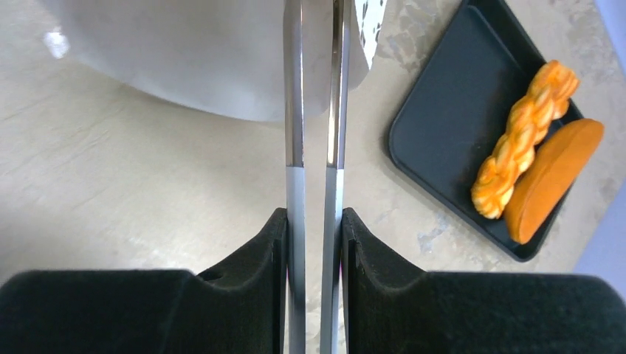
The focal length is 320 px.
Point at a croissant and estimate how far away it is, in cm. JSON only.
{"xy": [542, 106], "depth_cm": 40.8}
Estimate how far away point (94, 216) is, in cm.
25.6
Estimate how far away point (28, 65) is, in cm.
22.5
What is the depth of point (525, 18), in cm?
42.5
